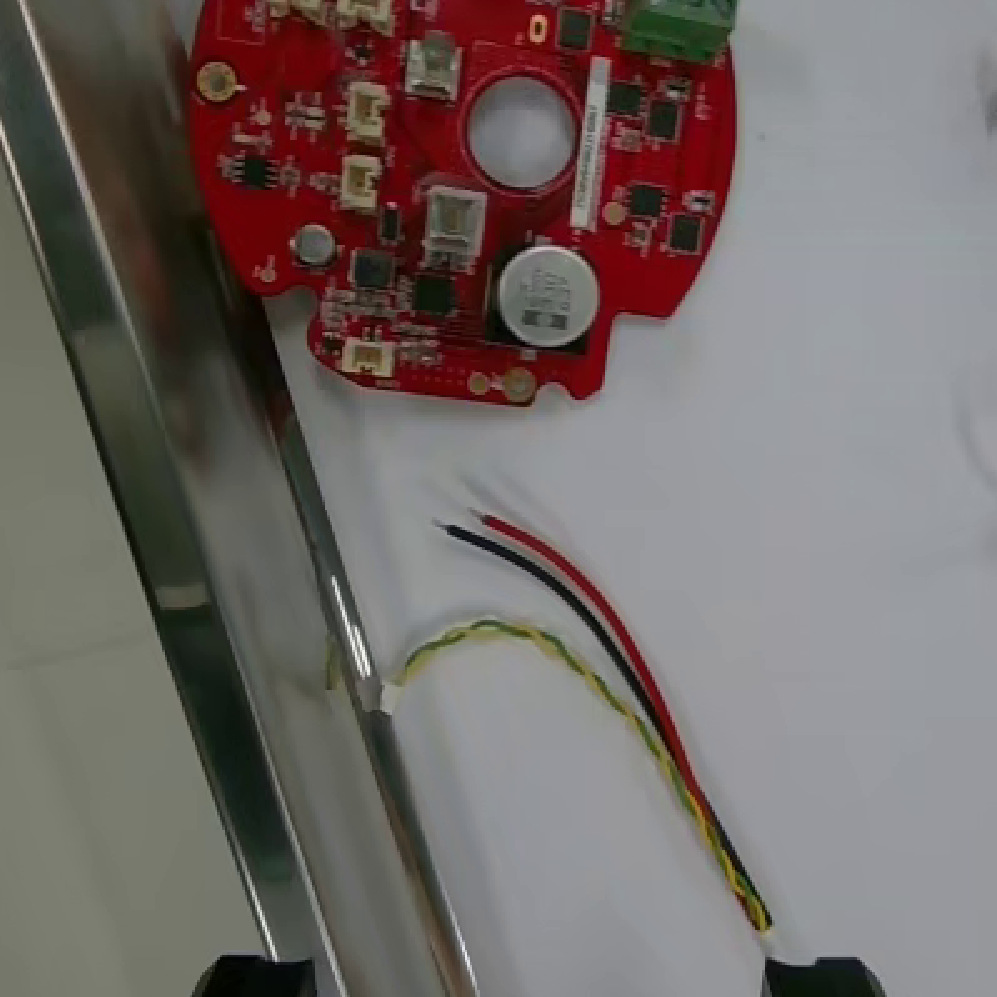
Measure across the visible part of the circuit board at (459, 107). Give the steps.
Real size: about 9.1 cm
Edges: (190, 74), (733, 142)
Size in the image = sqrt((733 - 190)^2 + (142 - 74)^2) = 547 px
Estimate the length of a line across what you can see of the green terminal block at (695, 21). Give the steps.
Real size: about 1.7 cm
Edges: (628, 8), (733, 29)
Size in the image = sqrt((733 - 628)^2 + (29 - 8)^2) = 107 px
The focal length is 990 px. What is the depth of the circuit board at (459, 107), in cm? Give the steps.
Distance from the camera = focal length * real size / size in the image = 990 * 9.1 / 547 = 16.5 cm
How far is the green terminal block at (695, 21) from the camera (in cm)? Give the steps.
Distance from the camera = focal length * real size / size in the image = 990 * 1.7 / 107 = 15.7 cm
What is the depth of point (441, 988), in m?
0.193
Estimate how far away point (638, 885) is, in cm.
19.2
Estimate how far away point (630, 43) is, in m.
0.162
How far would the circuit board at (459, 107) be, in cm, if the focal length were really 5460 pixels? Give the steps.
Distance from the camera = focal length * real size / size in the image = 5460 * 9.1 / 547 = 90.8 cm
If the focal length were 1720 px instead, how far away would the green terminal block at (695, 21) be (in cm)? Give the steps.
Distance from the camera = focal length * real size / size in the image = 1720 * 1.7 / 107 = 27.3 cm
